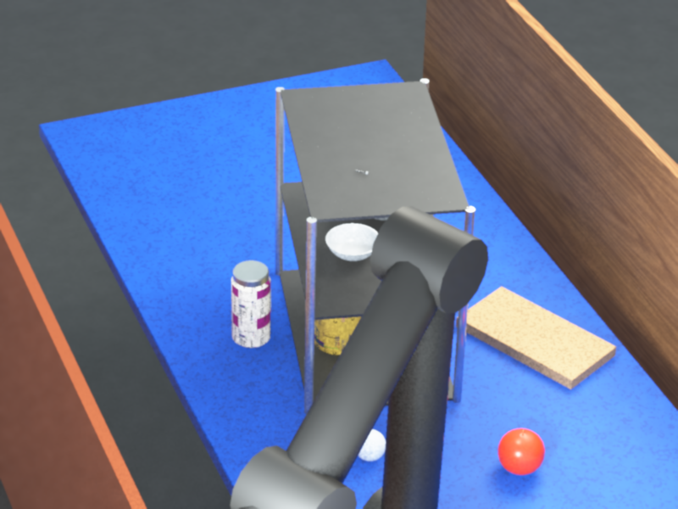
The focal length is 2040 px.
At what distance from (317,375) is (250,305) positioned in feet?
0.531

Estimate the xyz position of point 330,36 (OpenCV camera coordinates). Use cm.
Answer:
(-2.5, -60.5, 568.1)

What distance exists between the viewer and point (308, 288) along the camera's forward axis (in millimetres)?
3195

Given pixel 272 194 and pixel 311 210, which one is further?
pixel 272 194

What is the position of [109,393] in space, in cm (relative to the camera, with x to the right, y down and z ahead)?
(-49.4, 29.9, 439.8)

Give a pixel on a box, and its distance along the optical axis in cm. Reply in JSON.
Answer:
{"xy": [537, 338], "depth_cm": 349.1}

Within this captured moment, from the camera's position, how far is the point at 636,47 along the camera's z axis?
5671 millimetres

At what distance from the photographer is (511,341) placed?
3.482 meters

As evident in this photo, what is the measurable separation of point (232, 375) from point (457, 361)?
38.4 cm

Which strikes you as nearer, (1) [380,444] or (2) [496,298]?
(1) [380,444]

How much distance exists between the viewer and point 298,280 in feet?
11.937

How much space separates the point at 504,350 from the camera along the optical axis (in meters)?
3.485

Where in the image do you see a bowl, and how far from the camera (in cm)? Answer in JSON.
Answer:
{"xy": [351, 241], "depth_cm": 340.2}

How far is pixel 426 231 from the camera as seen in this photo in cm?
260.8

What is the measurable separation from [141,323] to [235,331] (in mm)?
193

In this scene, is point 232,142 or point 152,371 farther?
point 152,371

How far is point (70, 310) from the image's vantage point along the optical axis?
463.6cm

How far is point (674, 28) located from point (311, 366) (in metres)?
2.789

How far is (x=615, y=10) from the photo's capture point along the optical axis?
19.159 ft
